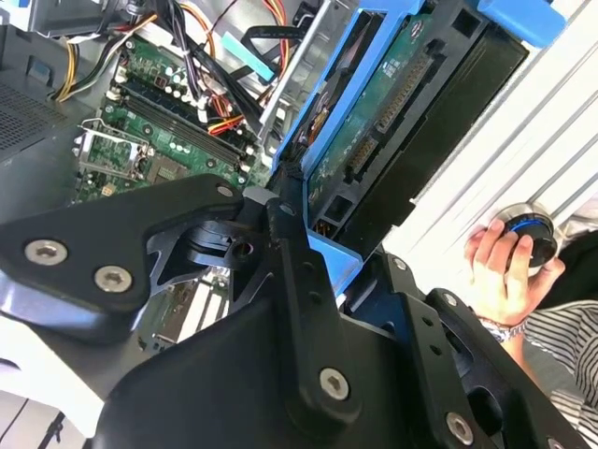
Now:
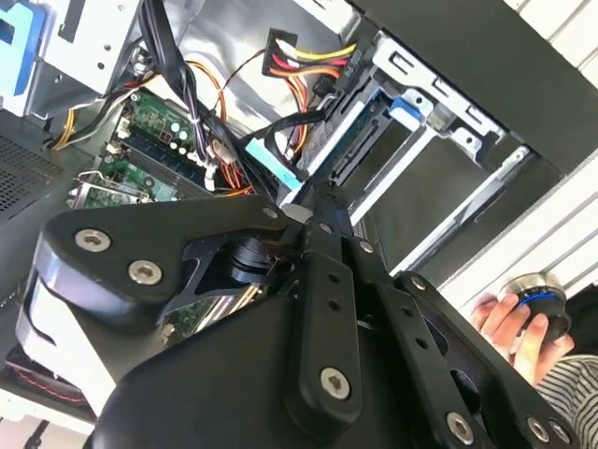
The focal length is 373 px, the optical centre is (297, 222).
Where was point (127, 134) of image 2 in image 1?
[124, 79]
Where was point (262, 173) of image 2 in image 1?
[250, 101]
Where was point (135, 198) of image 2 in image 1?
[136, 145]
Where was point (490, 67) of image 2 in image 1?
out of view
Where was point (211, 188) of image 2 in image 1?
[204, 119]
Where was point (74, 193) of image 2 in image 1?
[78, 141]
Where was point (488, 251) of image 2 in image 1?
[474, 182]
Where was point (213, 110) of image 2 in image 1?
[202, 45]
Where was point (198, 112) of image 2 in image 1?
[188, 45]
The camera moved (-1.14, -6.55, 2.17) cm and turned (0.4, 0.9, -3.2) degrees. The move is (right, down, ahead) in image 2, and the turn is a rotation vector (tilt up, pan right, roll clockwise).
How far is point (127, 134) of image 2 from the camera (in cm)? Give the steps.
Match in image 1: (124, 79)
Lens distortion: small
Without the rotation = (124, 79) rotated by (-0.4, -0.9, 3.2) degrees = (126, 71)
Shift in y = 71 - 134 = -63 px
Pixels from centre = 71 - 222 = -151 px
Depth = (focal length · move down - pixels from centre · move ahead) / shift = (373 · (-6.55) - (-151) · 2.17) / (-63) = (-2443.15 - (-327.67)) / (-63) = -2115.48 / (-63) = 33.6 cm
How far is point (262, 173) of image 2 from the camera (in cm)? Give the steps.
Match in image 1: (250, 101)
Lens distortion: small
Without the rotation = (250, 101) rotated by (-0.4, -0.9, 3.2) degrees = (251, 101)
Shift in y = 101 - 173 = -72 px
Pixels from centre = 101 - 222 = -121 px
Depth = (focal length · move down - pixels from centre · move ahead) / shift = (373 · (-6.55) - (-121) · 2.17) / (-72) = (-2443.15 - (-262.57)) / (-72) = -2180.58 / (-72) = 30.3 cm
